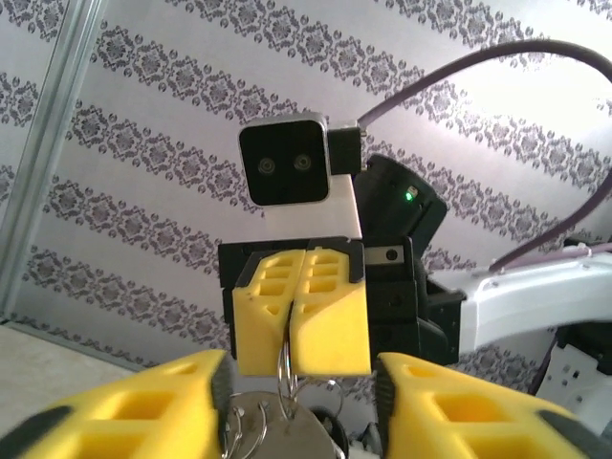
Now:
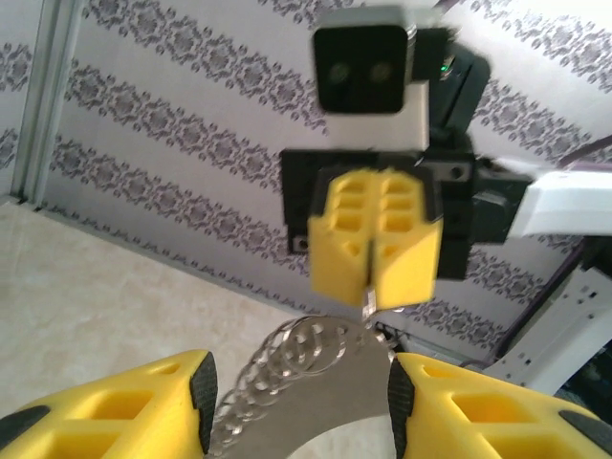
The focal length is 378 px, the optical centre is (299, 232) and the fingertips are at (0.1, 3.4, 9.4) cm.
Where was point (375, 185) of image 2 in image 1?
[302, 259]
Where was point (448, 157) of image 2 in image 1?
[383, 243]
